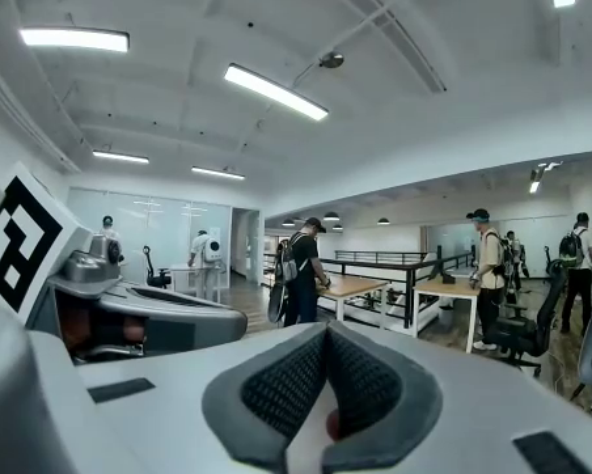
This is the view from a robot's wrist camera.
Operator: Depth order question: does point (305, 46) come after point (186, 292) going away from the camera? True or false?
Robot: False.
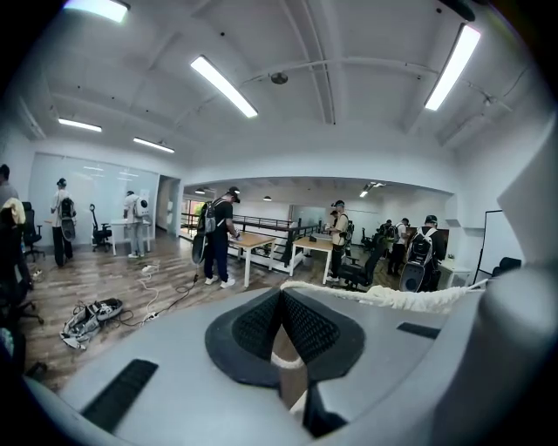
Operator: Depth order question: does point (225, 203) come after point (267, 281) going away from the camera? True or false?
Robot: False.
